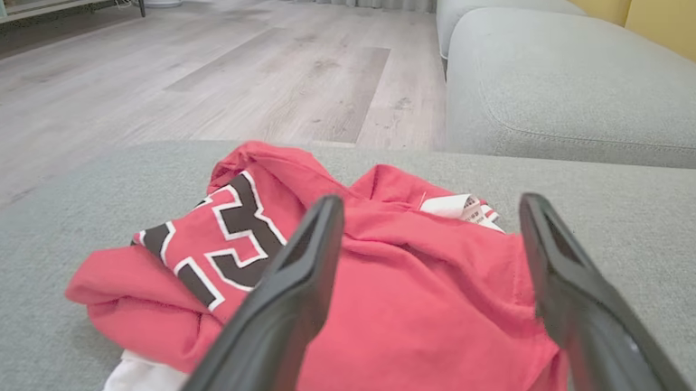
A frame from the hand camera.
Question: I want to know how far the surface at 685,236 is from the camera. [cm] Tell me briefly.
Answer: The camera is 26.7 cm from the surface at 685,236.

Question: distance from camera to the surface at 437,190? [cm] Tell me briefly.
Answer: Its depth is about 28.4 cm.

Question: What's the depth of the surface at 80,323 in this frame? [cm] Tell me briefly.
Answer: Close to 24.3 cm.

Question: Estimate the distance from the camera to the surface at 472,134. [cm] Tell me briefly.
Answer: Depth: 64.9 cm.

